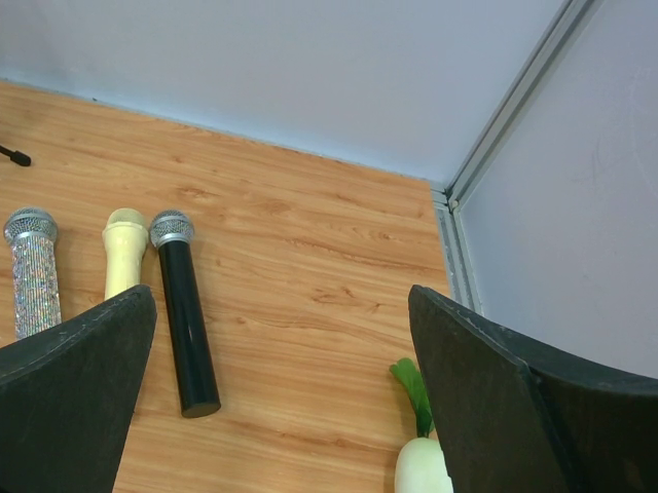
Q1. please estimate depth for pixel 492,298
1) 258.5 cm
2) 127.6 cm
3) 63.0 cm
A1. 3

Q2. Is pixel 13,349 more than 11 cm from where the picture was taken?
1) Yes
2) No
A2. 2

Q3. Give the depth of pixel 14,139 relative to the camera.
1) 121.6 cm
2) 586.3 cm
3) 55.4 cm
4) 267.0 cm
A3. 3

